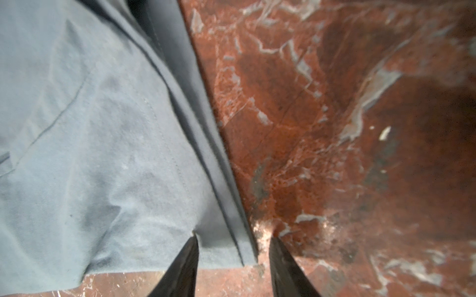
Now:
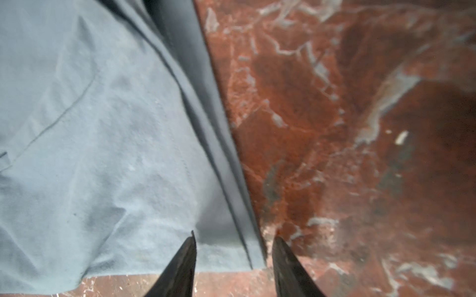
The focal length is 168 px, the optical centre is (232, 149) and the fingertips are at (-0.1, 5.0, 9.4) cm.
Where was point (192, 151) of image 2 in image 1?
[181, 149]
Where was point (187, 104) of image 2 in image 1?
[174, 103]
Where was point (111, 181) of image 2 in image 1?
[105, 180]
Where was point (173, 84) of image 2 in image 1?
[161, 83]
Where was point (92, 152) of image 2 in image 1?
[84, 153]
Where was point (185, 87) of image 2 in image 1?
[172, 86]
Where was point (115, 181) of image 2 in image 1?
[110, 180]
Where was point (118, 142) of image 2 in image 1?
[110, 142]
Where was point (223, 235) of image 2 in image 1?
[214, 232]
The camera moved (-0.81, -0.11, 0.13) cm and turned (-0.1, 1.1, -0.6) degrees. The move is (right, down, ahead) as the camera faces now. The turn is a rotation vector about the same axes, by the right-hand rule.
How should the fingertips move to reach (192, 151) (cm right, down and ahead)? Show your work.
Same point in image 1: (181, 149)
Lens distortion: small
Corrected for the turn = (181, 149) rotated by (0.1, -1.1, 0.6) degrees = (177, 148)
Shift in x = 177 - 192 = -15 px
Pixels from centre = 177 - 232 = -55 px
Depth = (focal length × move right - pixels from centre × move ahead) / shift = (168 × (-0.81) - (-55) × 0.13) / (-15) = (-136.08 - (-7.15)) / (-15) = -128.93 / (-15) = 8.6 cm
Right of the camera = (x - centre x) × depth / focal length = (192 - 232) × 8.6 / 168 = -2.0 cm
Down from the camera = (y - centre y) × depth / focal length = (151 - 149) × 8.6 / 168 = 0.1 cm
Offset = (right, down, depth) - fingertips = (-2.0, 0.1, 8.6) - (-0.1, 5.0, 9.4) = (-1.9, -4.9, -0.8) cm
Is that point where the fingertips would close? no
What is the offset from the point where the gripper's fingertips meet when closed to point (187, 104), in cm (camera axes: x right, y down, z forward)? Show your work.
Same point in image 1: (174, 103)
Lens distortion: small
Corrected for the turn = (174, 103) rotated by (0.1, -1.1, 0.6) degrees = (171, 102)
Shift in x = 171 - 187 = -16 px
Pixels from centre = 171 - 232 = -61 px
Depth = (focal length × move right - pixels from centre × move ahead) / shift = (168 × (-0.81) - (-61) × 0.13) / (-16) = (-136.08 - (-7.93)) / (-16) = -128.15 / (-16) = 8.0 cm
Right of the camera = (x - centre x) × depth / focal length = (187 - 232) × 8.0 / 168 = -2.1 cm
Down from the camera = (y - centre y) × depth / focal length = (104 - 149) × 8.0 / 168 = -2.1 cm
Offset = (right, down, depth) - fingertips = (-2.1, -2.1, 8.0) - (-0.1, 5.0, 9.4) = (-2.0, -7.1, -1.4) cm
Is that point where the fingertips would close? no
